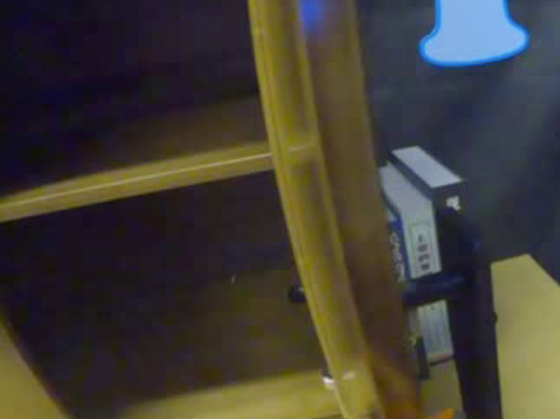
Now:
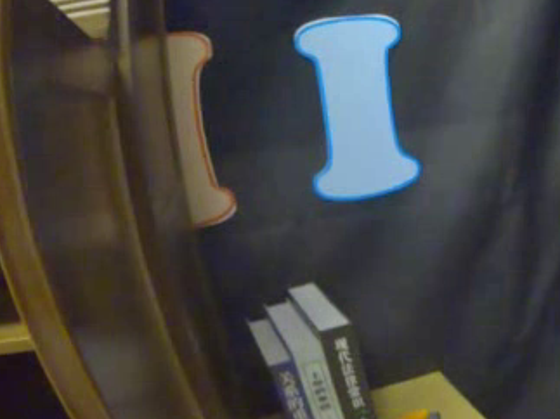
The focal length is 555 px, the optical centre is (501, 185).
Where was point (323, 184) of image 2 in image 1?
[429, 49]
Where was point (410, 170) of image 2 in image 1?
[518, 40]
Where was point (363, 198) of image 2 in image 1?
[469, 65]
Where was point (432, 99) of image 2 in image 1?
out of view
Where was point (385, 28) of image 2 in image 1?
out of view
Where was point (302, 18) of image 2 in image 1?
out of view
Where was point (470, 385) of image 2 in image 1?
out of view
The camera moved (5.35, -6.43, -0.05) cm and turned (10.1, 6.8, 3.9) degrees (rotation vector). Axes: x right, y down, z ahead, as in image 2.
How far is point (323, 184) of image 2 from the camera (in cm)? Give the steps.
Same point in image 1: (429, 49)
Lens distortion: too large to triangulate
Depth by eye ≈ 74.9 cm
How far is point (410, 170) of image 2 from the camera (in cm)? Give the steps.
Same point in image 1: (518, 40)
Lens distortion: too large to triangulate
Depth by eye ≈ 81.3 cm
